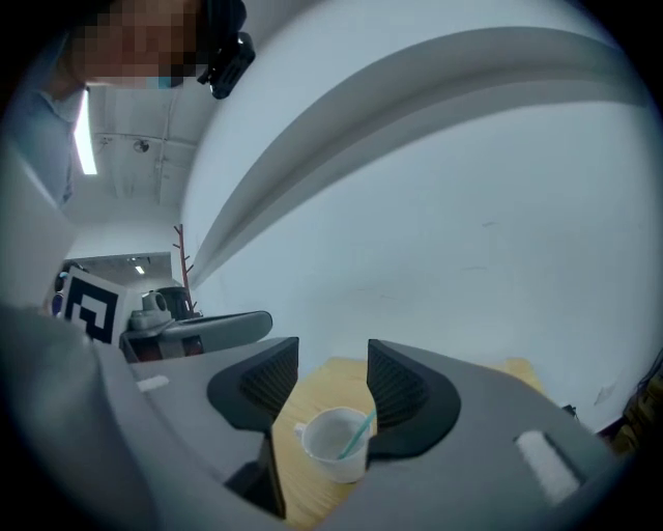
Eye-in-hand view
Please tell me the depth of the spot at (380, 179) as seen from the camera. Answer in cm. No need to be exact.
Around 40 centimeters.
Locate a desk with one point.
(316, 383)
